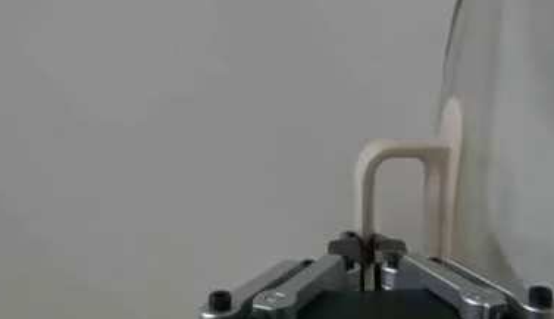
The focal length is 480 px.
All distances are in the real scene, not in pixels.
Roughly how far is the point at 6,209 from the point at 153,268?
0.19 metres

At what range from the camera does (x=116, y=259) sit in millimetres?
656

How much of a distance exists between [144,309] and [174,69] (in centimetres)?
31.9

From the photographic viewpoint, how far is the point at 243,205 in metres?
0.64

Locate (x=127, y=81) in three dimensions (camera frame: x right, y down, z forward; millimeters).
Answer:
(-176, -94, 598)

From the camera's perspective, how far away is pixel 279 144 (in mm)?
617

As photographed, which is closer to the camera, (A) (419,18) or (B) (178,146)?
(A) (419,18)

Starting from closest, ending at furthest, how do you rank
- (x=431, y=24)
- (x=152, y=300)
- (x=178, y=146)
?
1. (x=431, y=24)
2. (x=178, y=146)
3. (x=152, y=300)

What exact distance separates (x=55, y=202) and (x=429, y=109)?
47.9 cm

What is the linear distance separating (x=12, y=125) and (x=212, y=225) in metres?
0.27

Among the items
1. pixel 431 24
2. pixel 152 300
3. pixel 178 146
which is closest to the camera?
pixel 431 24

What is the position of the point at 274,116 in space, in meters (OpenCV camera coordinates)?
(-0.002, -0.054, 0.606)

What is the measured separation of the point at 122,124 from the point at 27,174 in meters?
0.13

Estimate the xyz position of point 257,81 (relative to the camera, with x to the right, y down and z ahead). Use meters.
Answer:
(-0.022, -0.096, 0.595)

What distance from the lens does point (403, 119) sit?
0.59m

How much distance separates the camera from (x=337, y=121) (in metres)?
0.61

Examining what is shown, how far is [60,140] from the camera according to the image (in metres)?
0.62

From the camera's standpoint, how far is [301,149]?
2.020ft

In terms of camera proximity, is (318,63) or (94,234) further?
(94,234)

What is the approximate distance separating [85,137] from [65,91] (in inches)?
2.30

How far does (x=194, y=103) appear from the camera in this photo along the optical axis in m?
0.60

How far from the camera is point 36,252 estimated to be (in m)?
0.66
